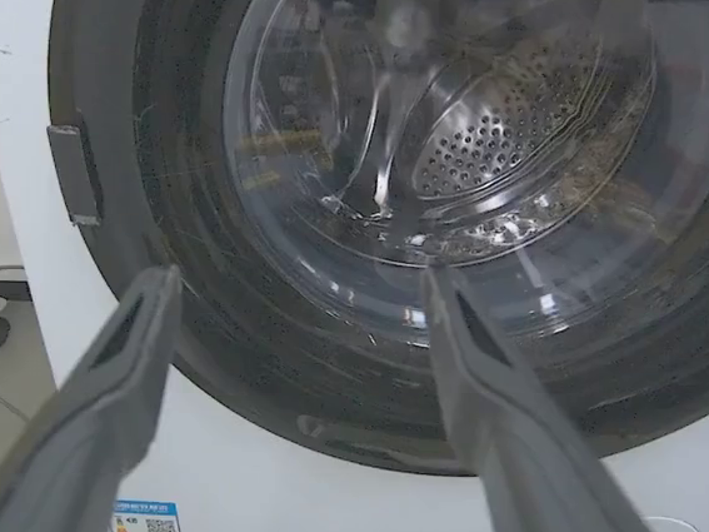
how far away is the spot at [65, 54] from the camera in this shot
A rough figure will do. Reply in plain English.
The distance from the camera to the spot at [65, 54] is 32 cm.
